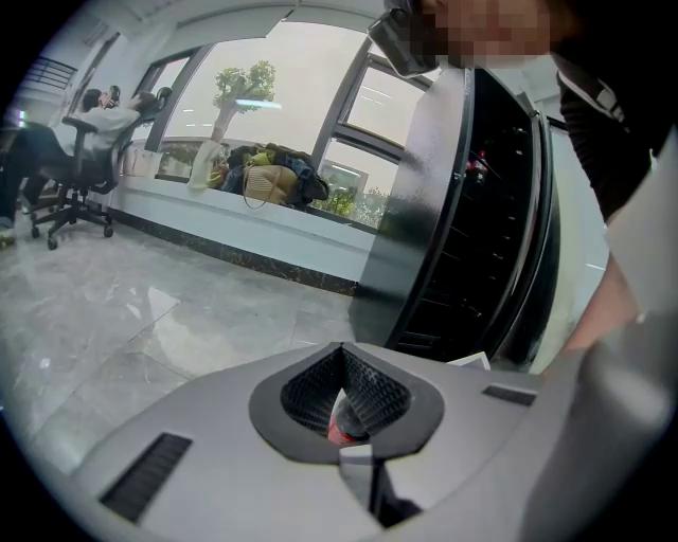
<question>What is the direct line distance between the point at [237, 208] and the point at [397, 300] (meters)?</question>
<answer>0.850</answer>
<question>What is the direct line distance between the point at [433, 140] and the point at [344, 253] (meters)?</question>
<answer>0.635</answer>
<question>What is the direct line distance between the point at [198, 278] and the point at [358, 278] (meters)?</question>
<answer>0.798</answer>
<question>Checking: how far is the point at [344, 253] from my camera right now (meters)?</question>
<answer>0.857</answer>
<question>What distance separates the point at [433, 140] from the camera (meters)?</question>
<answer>0.322</answer>
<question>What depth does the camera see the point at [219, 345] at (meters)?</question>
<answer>0.344</answer>
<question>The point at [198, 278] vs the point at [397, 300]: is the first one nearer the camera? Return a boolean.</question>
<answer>false</answer>
